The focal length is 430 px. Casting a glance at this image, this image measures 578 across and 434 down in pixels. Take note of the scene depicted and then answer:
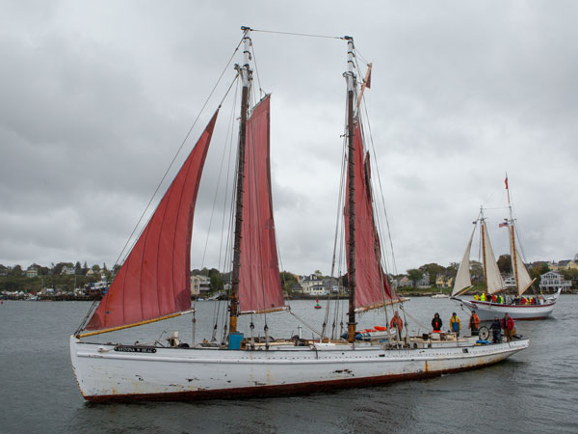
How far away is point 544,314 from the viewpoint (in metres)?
57.6

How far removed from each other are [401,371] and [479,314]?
41.6 m

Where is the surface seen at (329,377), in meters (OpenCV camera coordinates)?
(1.72, 6.77, 18.18)

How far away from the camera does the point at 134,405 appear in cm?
1605

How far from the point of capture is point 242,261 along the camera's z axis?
19.9 meters

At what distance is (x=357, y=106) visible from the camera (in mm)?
22770

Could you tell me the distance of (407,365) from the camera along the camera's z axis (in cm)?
2011

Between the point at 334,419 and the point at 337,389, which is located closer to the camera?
the point at 334,419

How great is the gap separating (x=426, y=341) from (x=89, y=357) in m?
15.4

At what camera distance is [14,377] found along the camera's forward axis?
24.4 m

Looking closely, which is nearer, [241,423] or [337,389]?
[241,423]

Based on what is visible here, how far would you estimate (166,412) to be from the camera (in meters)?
15.6

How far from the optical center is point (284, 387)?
57.4ft

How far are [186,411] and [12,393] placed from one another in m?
11.0

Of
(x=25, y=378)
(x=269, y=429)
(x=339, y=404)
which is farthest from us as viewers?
(x=25, y=378)

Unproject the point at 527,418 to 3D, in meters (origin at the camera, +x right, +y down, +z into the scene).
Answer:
(8.83, 7.44, 16.06)

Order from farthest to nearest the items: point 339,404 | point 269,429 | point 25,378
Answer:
point 25,378 > point 339,404 > point 269,429

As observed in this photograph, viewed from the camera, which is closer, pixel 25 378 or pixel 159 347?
pixel 159 347

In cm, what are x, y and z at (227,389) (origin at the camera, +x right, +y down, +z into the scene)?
(-237, 665, 1661)

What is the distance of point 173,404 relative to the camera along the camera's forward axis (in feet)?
53.1

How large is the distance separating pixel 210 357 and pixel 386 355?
319 inches

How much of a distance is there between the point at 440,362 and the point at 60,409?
17392 mm

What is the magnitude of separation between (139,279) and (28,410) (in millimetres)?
7789
